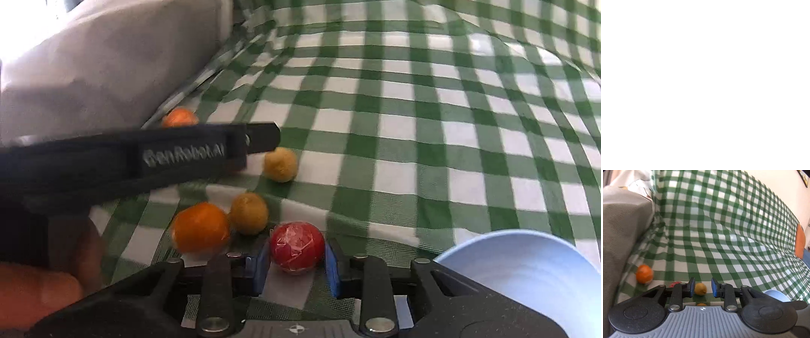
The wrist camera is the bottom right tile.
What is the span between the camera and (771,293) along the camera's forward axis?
0.685 feet

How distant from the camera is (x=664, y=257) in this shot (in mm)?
230

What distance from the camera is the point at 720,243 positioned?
1.271ft

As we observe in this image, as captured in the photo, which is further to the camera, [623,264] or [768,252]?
[768,252]

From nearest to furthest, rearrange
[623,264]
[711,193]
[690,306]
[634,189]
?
[690,306] → [623,264] → [634,189] → [711,193]

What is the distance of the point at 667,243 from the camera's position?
0.922 ft

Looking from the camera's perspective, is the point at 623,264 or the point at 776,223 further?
the point at 776,223

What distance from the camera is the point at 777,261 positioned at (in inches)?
16.39

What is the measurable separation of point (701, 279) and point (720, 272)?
0.065 meters

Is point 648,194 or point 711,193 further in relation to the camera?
point 711,193

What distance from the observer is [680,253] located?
264mm

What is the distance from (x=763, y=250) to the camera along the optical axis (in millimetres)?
434

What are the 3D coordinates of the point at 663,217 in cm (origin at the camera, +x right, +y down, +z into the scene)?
(-16.4, -15.8, 34.6)

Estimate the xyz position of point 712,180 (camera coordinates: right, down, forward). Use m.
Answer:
(0.041, -0.357, 0.346)

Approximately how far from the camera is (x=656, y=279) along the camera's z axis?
180 mm

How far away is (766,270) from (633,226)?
0.458m

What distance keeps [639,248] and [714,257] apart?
0.222 m

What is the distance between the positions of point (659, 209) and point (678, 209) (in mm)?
80

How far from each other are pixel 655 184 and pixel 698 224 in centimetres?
25.7

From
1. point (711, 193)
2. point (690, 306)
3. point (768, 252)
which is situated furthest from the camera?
point (768, 252)

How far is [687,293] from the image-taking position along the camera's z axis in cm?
9.5

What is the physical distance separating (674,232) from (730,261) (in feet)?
0.741

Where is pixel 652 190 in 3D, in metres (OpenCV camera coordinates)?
(-0.199, -0.255, 0.270)
